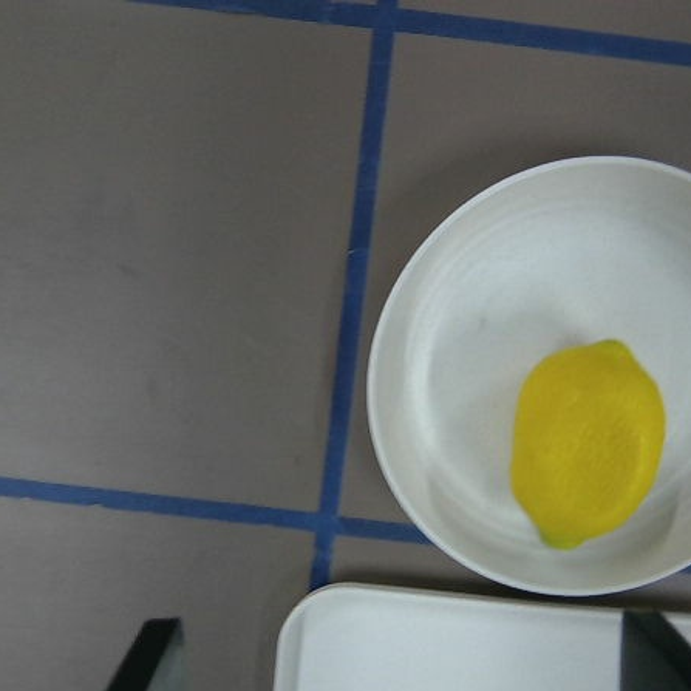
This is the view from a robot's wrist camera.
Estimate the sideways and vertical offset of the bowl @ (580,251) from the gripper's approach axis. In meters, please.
0.097 m to the right and 0.093 m up
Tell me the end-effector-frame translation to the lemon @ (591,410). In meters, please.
0.088 m to the right, 0.027 m up and 0.138 m forward
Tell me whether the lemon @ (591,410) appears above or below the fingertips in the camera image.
above
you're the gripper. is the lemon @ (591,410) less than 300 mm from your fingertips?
yes
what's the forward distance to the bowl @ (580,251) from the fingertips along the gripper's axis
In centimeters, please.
roughly 18.6 cm
